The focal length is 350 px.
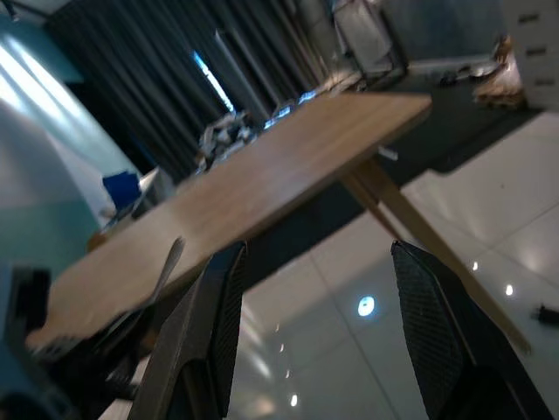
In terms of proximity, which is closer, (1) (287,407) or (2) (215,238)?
(2) (215,238)

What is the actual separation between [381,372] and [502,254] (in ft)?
1.56

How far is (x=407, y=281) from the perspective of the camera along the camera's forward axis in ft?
0.31

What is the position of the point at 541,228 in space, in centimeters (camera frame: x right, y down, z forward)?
(73.4, 6.2, 100.0)

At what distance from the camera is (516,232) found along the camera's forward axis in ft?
3.40

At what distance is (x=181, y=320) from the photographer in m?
0.07

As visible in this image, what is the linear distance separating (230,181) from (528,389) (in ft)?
2.57

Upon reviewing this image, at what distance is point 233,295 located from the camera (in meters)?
0.09

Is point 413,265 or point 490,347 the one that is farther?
point 413,265

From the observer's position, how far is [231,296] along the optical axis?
8.4cm

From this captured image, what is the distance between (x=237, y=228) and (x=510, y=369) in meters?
0.52

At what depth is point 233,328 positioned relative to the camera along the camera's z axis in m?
0.08

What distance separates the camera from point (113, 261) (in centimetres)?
75.1

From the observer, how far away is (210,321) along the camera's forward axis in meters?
0.07

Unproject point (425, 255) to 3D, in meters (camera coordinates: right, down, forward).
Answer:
(0.039, 0.013, 0.095)

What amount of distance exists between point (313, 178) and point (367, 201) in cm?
62.5

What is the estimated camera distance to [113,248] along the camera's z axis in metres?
0.83

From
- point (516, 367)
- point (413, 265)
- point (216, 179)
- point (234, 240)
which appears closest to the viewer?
point (516, 367)

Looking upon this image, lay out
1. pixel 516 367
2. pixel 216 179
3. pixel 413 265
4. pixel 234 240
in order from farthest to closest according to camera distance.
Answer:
pixel 216 179 > pixel 234 240 > pixel 413 265 > pixel 516 367

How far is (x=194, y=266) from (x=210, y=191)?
344mm

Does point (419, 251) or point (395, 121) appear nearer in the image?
point (419, 251)

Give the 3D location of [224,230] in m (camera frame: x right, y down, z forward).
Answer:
(-0.091, 0.039, 0.588)
